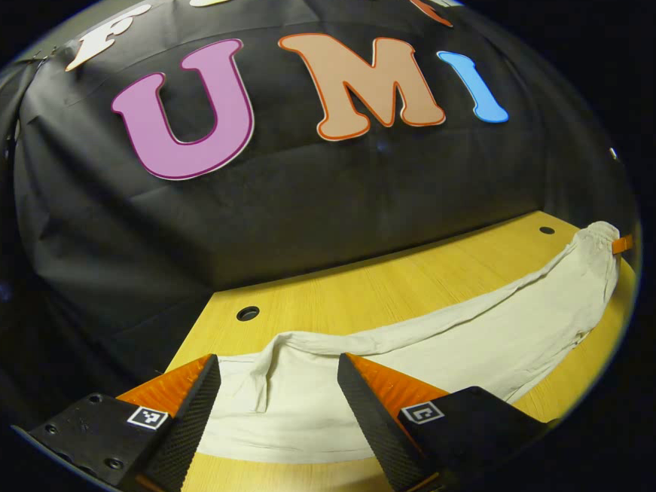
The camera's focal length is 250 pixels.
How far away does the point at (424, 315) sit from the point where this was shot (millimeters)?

341

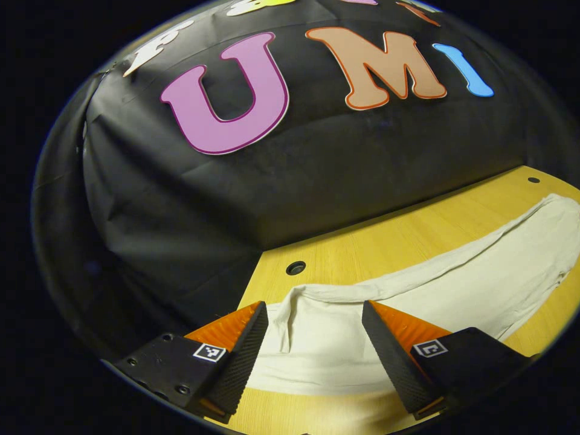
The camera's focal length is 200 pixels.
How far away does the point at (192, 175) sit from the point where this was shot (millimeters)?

421

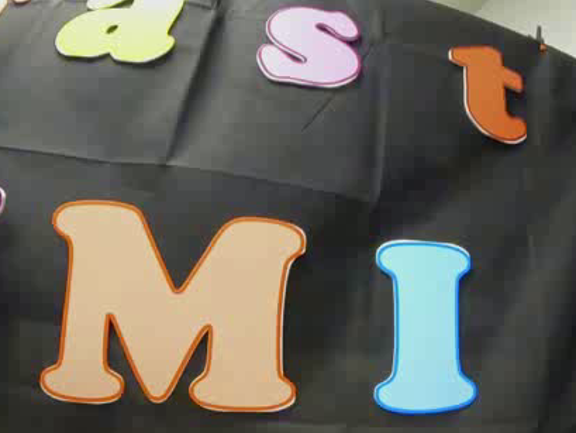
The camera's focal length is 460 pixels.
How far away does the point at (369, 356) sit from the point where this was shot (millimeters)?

625

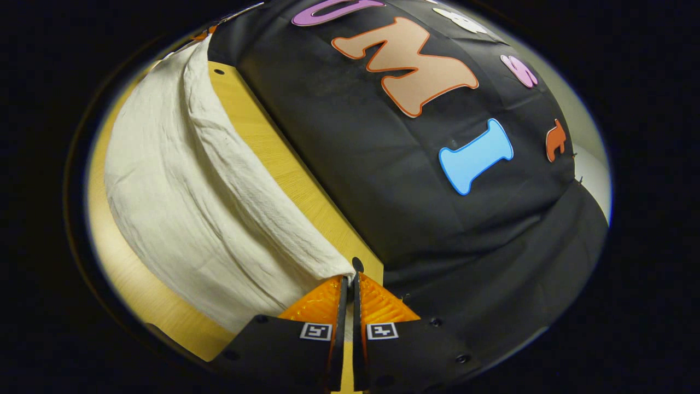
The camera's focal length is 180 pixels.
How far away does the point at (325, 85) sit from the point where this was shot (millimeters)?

403

